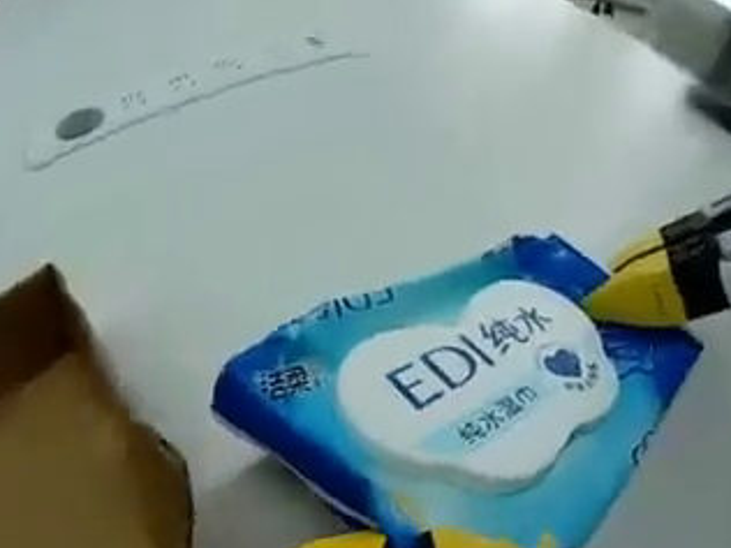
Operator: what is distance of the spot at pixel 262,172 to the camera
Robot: 0.286m
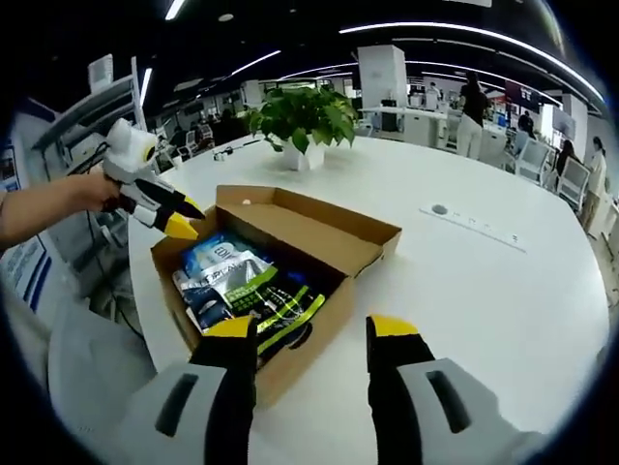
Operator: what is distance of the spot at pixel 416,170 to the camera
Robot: 0.598m
